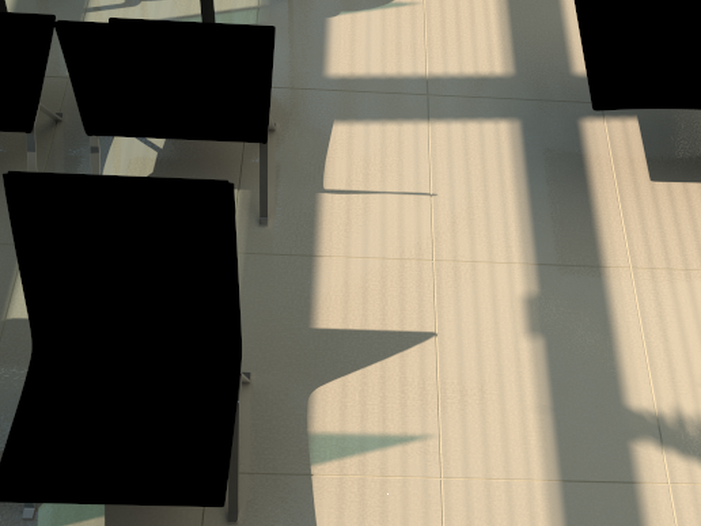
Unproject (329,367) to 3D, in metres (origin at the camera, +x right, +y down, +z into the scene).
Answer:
(-0.08, 0.39, 4.51)

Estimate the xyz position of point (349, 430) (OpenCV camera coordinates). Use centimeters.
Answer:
(-1, 60, 428)

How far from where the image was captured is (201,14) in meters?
6.07

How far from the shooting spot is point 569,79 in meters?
5.95

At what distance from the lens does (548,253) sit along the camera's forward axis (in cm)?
502

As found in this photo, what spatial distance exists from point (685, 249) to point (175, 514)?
2.45 metres

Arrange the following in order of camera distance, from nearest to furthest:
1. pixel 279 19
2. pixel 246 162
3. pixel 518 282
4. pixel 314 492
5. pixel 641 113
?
pixel 314 492 < pixel 518 282 < pixel 246 162 < pixel 641 113 < pixel 279 19

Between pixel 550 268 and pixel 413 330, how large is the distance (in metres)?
0.69

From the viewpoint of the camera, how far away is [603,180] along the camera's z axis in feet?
17.7

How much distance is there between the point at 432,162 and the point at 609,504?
1960mm

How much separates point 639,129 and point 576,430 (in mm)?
1894

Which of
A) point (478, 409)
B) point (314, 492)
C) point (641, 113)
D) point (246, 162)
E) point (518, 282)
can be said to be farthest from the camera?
point (641, 113)

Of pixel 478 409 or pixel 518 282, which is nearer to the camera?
pixel 478 409

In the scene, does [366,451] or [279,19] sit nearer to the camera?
[366,451]

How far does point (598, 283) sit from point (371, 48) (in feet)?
6.05

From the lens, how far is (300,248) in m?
5.01

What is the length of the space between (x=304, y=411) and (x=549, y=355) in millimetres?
984

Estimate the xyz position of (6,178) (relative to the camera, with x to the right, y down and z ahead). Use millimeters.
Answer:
(-1061, -243, 3902)

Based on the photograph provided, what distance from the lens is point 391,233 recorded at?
5090 millimetres

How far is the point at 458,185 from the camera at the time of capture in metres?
5.34

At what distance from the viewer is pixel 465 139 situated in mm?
5578

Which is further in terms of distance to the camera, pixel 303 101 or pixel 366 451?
pixel 303 101

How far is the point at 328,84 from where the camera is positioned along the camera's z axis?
230 inches
